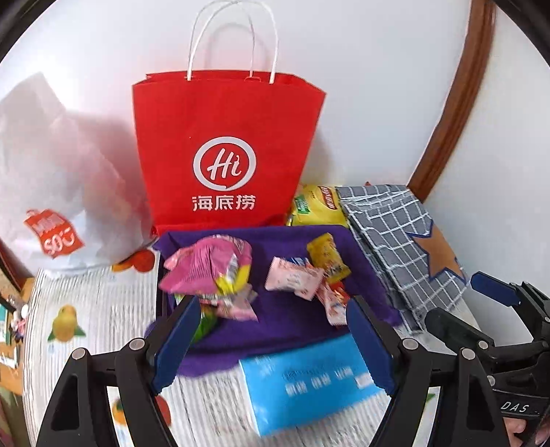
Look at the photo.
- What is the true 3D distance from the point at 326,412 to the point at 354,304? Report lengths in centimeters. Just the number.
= 16.6
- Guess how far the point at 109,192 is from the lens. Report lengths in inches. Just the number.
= 9.9
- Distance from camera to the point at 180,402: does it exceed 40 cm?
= no
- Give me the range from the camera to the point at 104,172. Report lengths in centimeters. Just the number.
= 24.4
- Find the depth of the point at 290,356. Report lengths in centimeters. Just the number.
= 20.8
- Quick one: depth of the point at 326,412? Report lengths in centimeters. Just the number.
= 16.5
